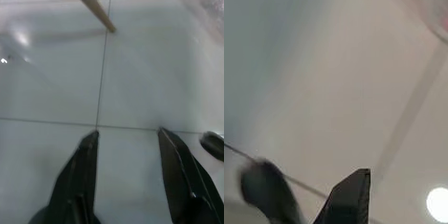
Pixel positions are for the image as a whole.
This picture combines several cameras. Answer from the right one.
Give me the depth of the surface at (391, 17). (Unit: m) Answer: The depth is 0.638 m.
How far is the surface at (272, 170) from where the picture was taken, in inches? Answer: I'd estimate 24.5 in.
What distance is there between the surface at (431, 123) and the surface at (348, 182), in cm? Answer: roughly 55.0 cm
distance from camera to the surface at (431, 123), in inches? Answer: That's 24.9 in.
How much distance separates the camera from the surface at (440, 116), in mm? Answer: I'd estimate 632 mm.
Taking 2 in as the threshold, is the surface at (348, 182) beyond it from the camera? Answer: Yep
